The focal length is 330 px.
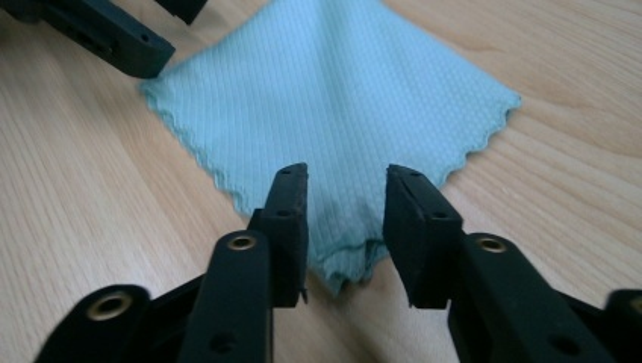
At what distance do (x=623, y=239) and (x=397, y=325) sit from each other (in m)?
0.087

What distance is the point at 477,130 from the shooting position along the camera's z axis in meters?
0.137

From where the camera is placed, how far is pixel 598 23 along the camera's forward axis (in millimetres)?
181

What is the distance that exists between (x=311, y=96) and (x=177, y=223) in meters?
0.078

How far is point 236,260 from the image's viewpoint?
6.3 centimetres

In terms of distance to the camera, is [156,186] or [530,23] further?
[530,23]

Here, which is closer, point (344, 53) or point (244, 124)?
point (244, 124)

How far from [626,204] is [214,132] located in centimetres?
16.3

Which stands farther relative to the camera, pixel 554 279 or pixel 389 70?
pixel 389 70

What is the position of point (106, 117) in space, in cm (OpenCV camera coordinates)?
(-9.6, -2.9, 14.7)

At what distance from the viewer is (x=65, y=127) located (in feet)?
0.470

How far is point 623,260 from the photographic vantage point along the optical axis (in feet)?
0.364

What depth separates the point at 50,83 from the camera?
0.519 feet

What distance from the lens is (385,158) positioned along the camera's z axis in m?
0.132

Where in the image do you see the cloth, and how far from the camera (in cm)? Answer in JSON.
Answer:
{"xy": [333, 97], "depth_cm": 15.0}

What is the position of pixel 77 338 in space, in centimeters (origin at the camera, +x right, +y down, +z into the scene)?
(-3.7, 2.4, 4.9)

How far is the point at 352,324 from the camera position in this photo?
0.101 metres

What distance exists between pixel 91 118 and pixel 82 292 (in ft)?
0.261
